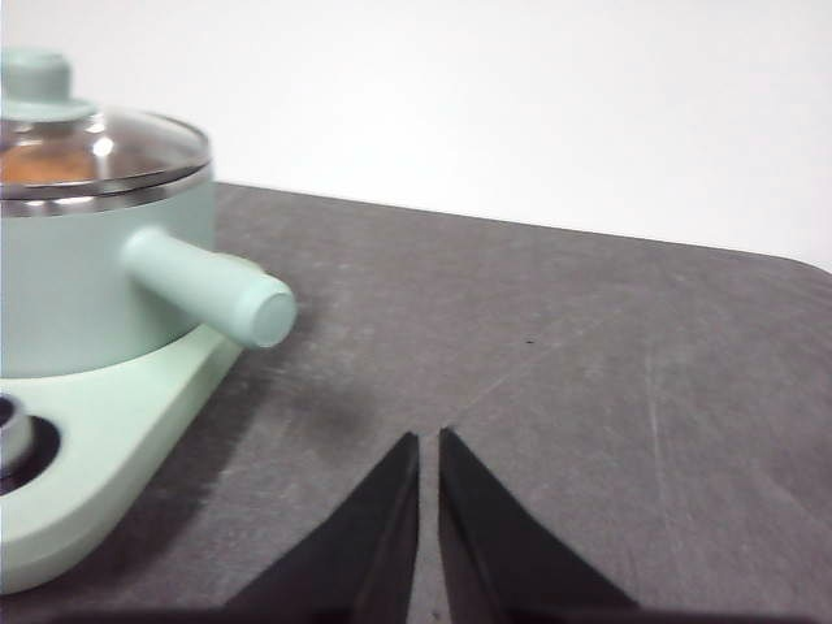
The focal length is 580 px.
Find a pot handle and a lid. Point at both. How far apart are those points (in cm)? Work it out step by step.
Pot handle: pixel (221, 289), depth ~ 24.4 cm
Lid: pixel (65, 146), depth ~ 26.6 cm
Difference in the image plane ~ 10.2 cm
Depth difference = 26.6 - 24.4 = 2.2 cm
Distance = sqrt(difference in the image plane**2 + depth difference**2) = sqrt(10.2**2 + 2.2**2) = 10.4 cm
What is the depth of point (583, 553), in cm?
29.3
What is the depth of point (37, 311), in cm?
26.4
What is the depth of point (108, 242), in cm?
26.5
